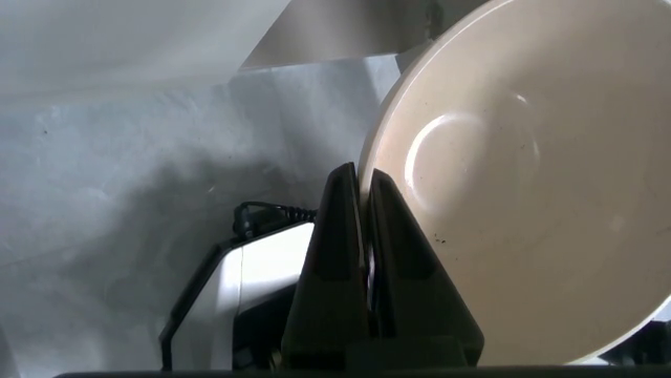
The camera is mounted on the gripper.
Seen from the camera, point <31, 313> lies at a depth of 0.582 m.
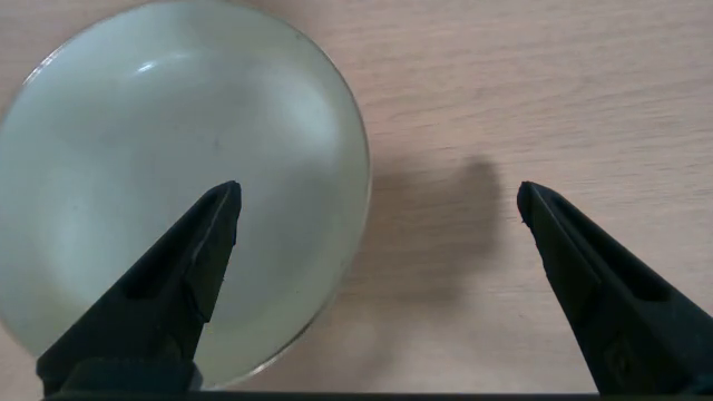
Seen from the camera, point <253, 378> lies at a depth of 0.154 m.
